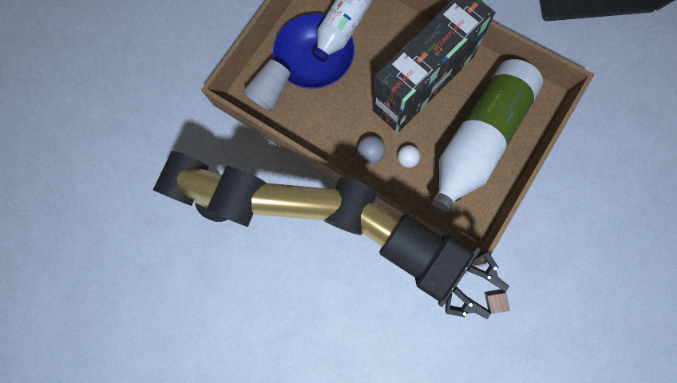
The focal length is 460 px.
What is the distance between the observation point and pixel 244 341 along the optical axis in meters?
0.832

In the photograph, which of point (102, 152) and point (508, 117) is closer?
point (508, 117)

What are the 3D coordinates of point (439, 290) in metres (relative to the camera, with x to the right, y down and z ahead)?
(0.137, 0.134, 0.621)

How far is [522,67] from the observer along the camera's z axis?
2.681 ft

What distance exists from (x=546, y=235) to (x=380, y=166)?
33.2 centimetres

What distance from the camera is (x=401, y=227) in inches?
24.45

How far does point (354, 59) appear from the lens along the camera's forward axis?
36.70 inches

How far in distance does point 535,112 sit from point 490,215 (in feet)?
0.733

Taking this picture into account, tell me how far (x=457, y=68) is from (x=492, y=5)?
190 mm

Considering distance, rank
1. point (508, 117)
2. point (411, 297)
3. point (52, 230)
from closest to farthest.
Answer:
point (508, 117) → point (411, 297) → point (52, 230)

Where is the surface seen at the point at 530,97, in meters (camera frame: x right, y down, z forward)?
(0.341, -0.167, 0.812)

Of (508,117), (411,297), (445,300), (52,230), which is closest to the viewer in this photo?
(445,300)

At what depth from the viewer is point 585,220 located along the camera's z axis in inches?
33.35

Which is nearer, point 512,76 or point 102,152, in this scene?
point 512,76

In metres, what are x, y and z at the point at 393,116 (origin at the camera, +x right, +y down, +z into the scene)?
(0.102, -0.137, 0.838)

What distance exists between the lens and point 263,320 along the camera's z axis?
2.750 ft

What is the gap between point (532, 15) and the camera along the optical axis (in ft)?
3.072

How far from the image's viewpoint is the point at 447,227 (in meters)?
0.854

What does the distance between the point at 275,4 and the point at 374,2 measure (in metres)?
0.207

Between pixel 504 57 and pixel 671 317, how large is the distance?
0.563m

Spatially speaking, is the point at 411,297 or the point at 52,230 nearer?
the point at 411,297

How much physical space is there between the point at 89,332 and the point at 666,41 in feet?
4.099

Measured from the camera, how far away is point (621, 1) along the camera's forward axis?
0.920 m
